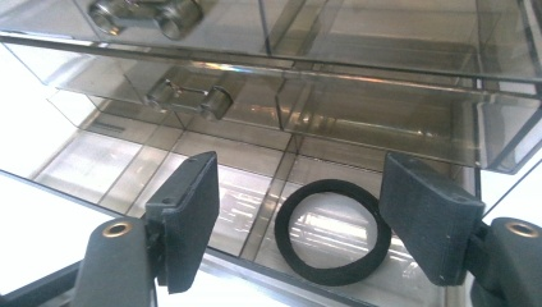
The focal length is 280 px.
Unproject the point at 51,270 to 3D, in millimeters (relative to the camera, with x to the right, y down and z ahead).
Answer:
(-97, 52, 122)

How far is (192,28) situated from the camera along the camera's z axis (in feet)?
0.271

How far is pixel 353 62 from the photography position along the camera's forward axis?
0.265 feet

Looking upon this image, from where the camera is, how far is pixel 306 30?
8.1cm

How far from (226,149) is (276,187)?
0.128 ft

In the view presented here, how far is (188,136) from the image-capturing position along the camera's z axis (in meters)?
0.168

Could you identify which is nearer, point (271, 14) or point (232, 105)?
point (271, 14)

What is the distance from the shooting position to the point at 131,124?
182mm

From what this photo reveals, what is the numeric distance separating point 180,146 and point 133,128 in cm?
4.1

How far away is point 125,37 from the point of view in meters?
0.093

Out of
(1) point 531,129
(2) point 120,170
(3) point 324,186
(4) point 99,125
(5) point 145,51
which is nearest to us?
(1) point 531,129

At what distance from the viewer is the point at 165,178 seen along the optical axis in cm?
14.9

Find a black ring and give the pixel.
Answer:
(332, 232)

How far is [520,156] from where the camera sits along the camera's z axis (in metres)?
0.084

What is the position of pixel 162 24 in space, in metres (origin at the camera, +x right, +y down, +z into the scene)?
(-0.031, -0.037, 0.079)

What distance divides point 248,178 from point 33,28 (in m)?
0.116

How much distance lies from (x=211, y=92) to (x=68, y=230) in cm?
10.5
